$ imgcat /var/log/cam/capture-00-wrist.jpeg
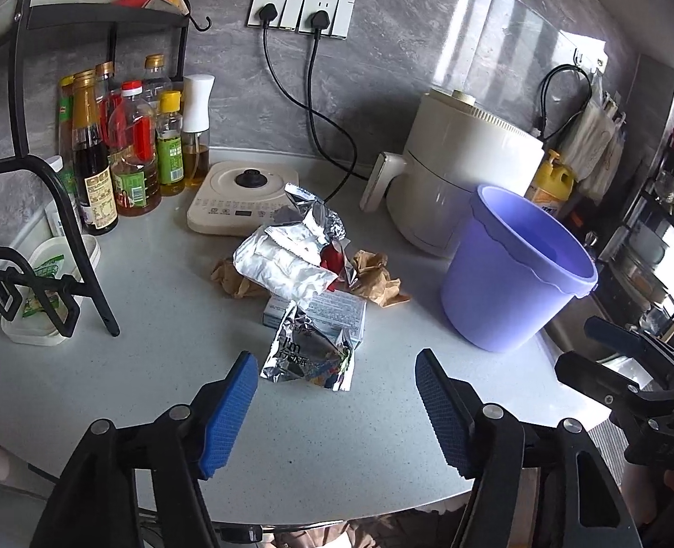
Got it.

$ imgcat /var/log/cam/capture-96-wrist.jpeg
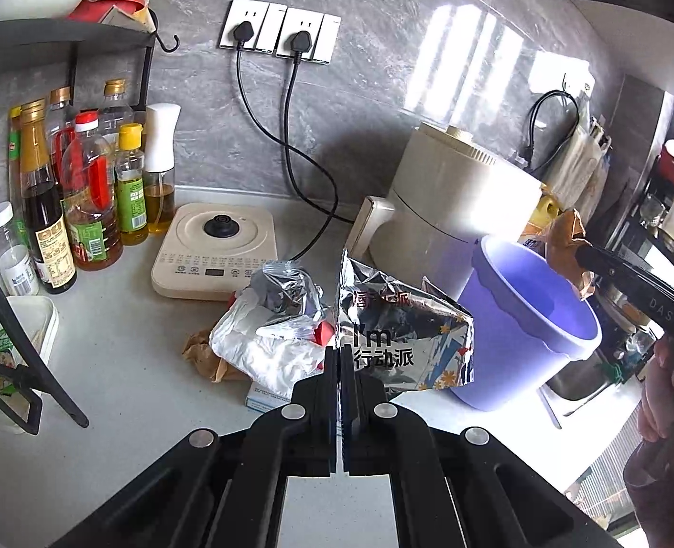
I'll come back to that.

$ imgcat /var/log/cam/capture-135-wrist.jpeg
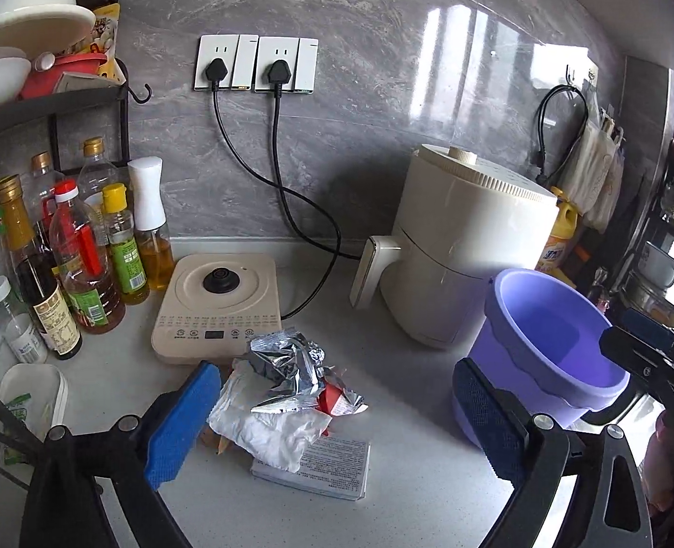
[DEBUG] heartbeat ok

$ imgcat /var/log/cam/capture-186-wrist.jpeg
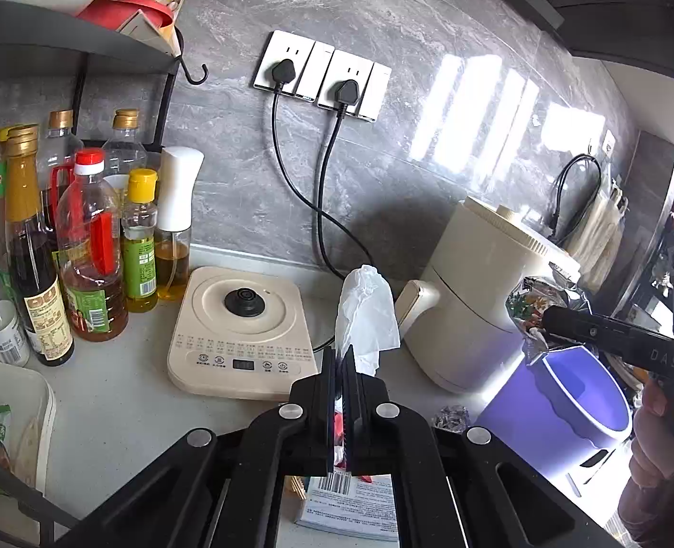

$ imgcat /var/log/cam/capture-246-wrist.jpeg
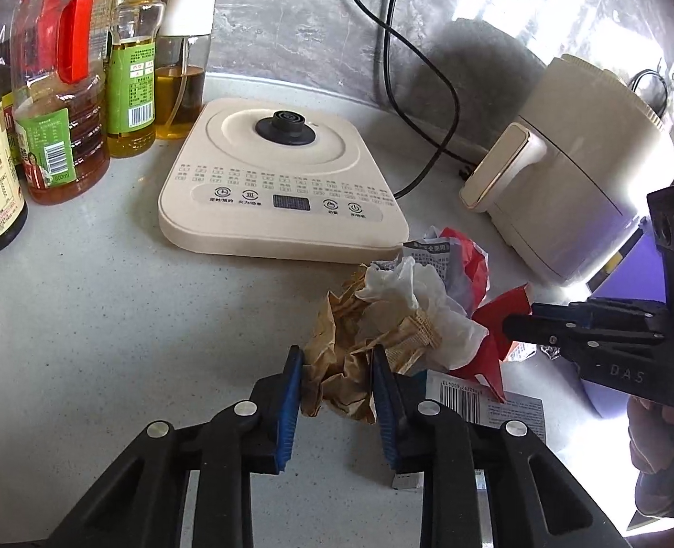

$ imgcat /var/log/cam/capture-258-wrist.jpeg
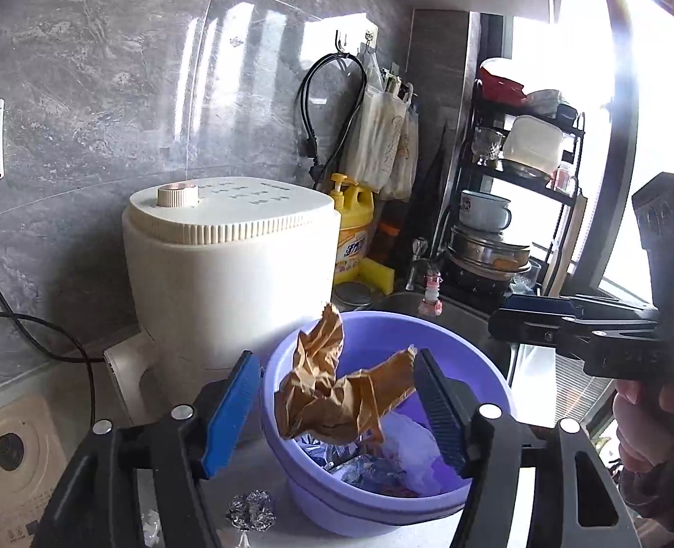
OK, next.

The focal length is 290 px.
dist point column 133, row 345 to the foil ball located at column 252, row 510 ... 191 mm
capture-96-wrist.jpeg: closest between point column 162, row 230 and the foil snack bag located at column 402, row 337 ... The foil snack bag located at column 402, row 337
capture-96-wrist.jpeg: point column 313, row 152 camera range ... 489 mm
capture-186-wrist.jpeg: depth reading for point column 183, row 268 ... 377 mm
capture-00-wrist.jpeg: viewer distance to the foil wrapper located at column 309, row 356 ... 265 mm
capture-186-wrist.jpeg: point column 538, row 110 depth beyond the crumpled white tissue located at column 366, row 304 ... 278 mm
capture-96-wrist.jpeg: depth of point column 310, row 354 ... 281 mm
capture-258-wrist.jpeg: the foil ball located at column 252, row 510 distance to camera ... 192 mm
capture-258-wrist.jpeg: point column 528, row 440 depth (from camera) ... 61 mm
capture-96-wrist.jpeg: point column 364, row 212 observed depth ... 422 mm
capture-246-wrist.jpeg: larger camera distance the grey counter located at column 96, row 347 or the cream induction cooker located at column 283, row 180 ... The cream induction cooker
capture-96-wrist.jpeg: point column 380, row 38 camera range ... 373 mm
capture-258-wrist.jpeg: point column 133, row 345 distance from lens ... 227 mm
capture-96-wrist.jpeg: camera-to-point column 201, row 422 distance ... 227 mm
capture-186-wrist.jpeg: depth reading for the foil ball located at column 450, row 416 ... 353 mm
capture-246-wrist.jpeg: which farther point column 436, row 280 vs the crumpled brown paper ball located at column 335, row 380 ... Point column 436, row 280
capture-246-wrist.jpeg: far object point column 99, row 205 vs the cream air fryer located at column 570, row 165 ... The cream air fryer located at column 570, row 165
